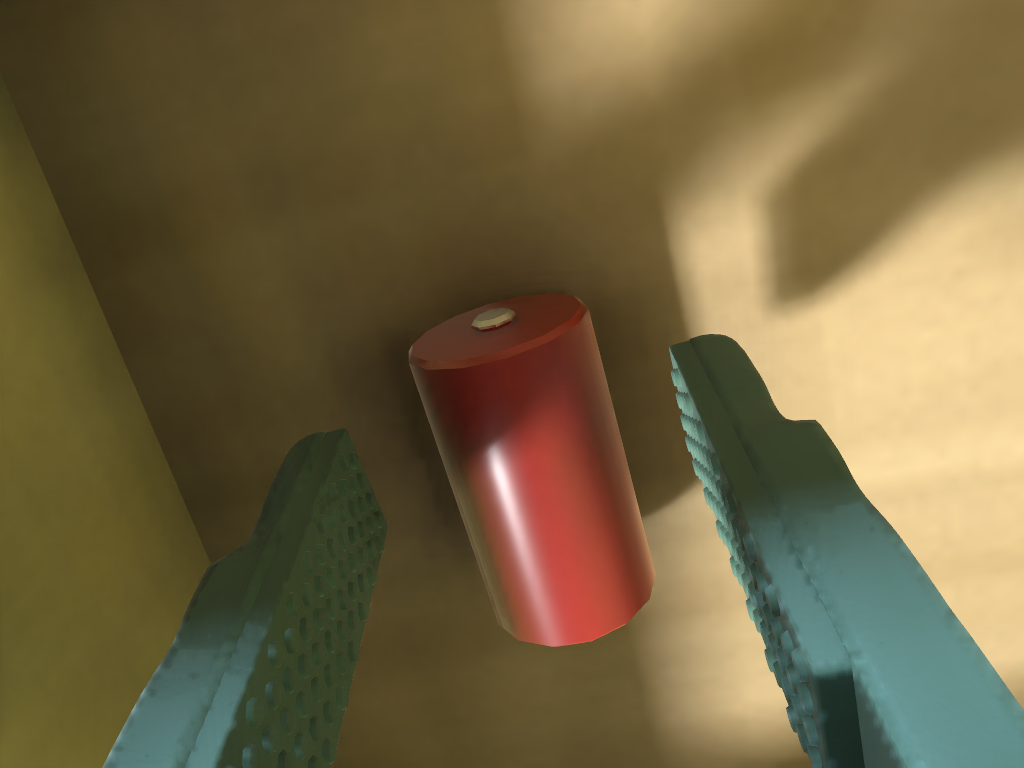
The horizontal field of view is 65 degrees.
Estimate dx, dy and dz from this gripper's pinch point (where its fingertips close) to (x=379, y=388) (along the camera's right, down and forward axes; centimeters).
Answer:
(-2.8, -0.5, 1.7)

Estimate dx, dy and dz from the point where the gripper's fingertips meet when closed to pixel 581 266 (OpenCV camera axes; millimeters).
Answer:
(12, -28, 7)

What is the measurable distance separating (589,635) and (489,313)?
0.198 feet

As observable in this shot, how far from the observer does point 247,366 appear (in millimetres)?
162

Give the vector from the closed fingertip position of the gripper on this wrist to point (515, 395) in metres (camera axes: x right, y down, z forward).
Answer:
(-0.001, -0.004, -0.018)

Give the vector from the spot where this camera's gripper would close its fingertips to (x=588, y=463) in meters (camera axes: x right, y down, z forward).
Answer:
(0.012, 0.008, -0.010)

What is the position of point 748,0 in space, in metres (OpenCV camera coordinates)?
(0.040, -0.065, 0.136)

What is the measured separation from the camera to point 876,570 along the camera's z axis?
0.243ft

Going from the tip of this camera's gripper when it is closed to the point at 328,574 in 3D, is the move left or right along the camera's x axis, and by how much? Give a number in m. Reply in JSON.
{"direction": "left", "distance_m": 0.027}

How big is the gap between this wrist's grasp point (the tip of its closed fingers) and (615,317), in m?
0.03

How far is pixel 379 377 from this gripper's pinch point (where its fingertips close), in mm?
34

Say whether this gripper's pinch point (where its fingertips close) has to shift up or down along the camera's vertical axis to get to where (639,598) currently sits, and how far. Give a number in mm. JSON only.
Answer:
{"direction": "down", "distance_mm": 34}

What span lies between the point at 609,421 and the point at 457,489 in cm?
3.0

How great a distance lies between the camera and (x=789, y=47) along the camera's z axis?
0.14 meters

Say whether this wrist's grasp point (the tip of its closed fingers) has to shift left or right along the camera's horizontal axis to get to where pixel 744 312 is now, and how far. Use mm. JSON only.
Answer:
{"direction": "right", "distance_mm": 44}

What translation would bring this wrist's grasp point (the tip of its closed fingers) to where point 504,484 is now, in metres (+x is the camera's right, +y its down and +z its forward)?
(-0.003, 0.011, -0.012)

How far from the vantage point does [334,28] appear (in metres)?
0.14

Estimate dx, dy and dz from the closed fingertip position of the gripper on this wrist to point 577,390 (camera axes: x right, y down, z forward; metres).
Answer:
(0.009, -0.005, -0.013)

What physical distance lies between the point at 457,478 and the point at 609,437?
0.090 feet

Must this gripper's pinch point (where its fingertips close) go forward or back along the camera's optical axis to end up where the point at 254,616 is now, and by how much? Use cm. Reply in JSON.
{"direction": "back", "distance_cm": 5.0}
